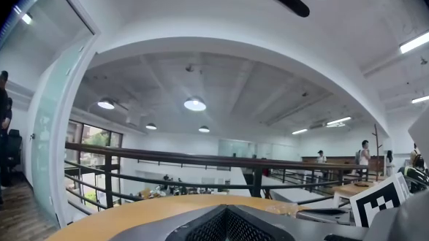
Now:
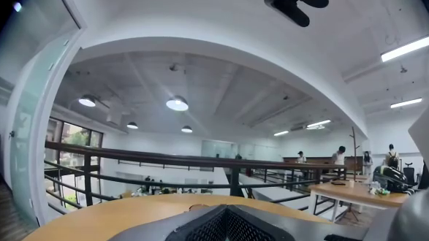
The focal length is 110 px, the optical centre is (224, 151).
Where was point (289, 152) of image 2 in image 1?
[309, 152]
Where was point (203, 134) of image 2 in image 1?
[220, 134]
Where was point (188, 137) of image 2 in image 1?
[206, 137]
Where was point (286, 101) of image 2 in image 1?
[305, 98]
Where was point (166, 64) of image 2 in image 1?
[183, 65]
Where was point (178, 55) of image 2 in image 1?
[194, 56]
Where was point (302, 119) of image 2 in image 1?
[322, 116]
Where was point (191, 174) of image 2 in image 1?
[208, 174]
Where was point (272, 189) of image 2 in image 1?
[291, 190]
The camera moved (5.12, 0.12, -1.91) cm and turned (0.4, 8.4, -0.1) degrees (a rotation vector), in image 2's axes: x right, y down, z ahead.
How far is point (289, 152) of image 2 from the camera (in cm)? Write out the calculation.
In image 1: (309, 152)
Lens distortion: too large to triangulate
Depth by eye ~ 633.1 cm
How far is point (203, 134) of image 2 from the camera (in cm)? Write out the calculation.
In image 1: (220, 134)
Lens distortion: small
With the camera's turn undone = (220, 134) rotated by (-0.4, -8.4, 0.1) degrees = (204, 134)
Parallax in x = 204 - 203 = 1 px, too small to triangulate
Depth by eye ~ 612.3 cm
